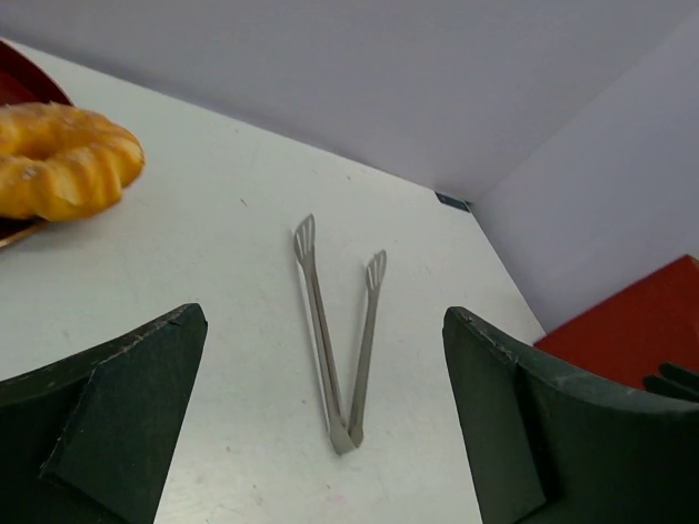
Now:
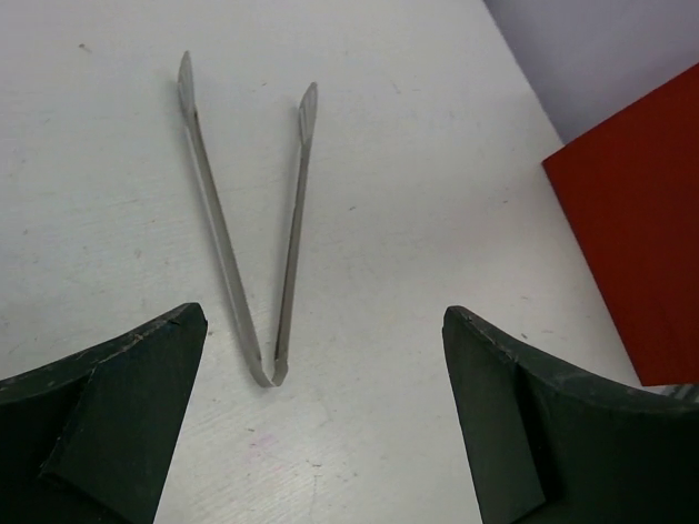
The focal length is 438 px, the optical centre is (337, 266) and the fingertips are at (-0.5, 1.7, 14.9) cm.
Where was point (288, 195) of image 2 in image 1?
[359, 319]
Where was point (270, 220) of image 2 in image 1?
[347, 332]
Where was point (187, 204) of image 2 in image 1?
[294, 309]
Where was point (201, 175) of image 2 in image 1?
[307, 291]
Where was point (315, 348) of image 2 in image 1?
[375, 435]
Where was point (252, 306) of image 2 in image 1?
[338, 372]
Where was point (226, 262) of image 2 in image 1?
[319, 348]
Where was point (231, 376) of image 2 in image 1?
[316, 439]
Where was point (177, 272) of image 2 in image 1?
[285, 351]
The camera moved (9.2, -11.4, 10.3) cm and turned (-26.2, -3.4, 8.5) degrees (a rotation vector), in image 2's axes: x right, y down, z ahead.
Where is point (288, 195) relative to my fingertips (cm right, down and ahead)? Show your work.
In image 1: (359, 319)
Lens distortion: small
With the camera's turn undone = (359, 319) rotated by (26.2, 3.4, -8.5) degrees = (380, 107)
Parallax in x = 380 − 288 = 92 px
Pixels from centre = 380 − 337 = 43 px
Depth = (focal length × move right − pixels from centre × move ahead) / parallax = (438 × 9.2 − 43 × 10.3) / 92 = (4029.6 − 442.9) / 92 = 3586.7 / 92 = 39.0 cm
Right of the camera = (x − centre x) × depth / focal length = (288 − 337) × 39.0 / 438 = -4.4 cm
Down from the camera = (y − centre y) × depth / focal length = (195 − 266) × 39.0 / 438 = -6.3 cm
From the fingertips = (right, down, depth) − fingertips = (-4.4, -6.3, 39.0) − (-0.5, 1.7, 14.9) = (-3.9, -8.0, 24.1) cm
Between the fingers? no
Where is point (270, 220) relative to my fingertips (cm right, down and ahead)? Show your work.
In image 1: (347, 332)
Lens distortion: small
With the camera's turn undone = (347, 332) rotated by (26.2, 3.4, -8.5) degrees = (369, 123)
Parallax in x = 369 − 270 = 99 px
Pixels from centre = 369 − 337 = 32 px
Depth = (focal length × move right − pixels from centre × move ahead) / parallax = (438 × 9.2 − 32 × 10.3) / 99 = (4029.6 − 329.6) / 99 = 3700 / 99 = 37.4 cm
Right of the camera = (x − centre x) × depth / focal length = (270 − 337) × 37.4 / 438 = -5.7 cm
Down from the camera = (y − centre y) × depth / focal length = (220 − 266) × 37.4 / 438 = -3.9 cm
From the fingertips = (right, down, depth) − fingertips = (-5.7, -3.9, 37.4) − (-0.5, 1.7, 14.9) = (-5.2, -5.6, 22.5) cm
Between the fingers? no
